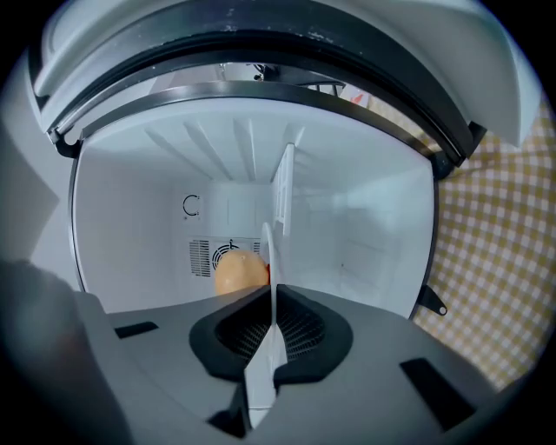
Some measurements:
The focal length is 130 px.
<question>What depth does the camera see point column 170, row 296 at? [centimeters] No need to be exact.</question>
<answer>22cm</answer>
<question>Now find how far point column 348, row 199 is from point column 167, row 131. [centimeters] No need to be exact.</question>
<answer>32cm</answer>
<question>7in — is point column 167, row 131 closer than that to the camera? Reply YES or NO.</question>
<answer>YES</answer>
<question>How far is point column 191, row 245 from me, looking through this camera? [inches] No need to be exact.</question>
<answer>10in</answer>
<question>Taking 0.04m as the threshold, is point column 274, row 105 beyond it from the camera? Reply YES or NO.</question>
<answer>YES</answer>
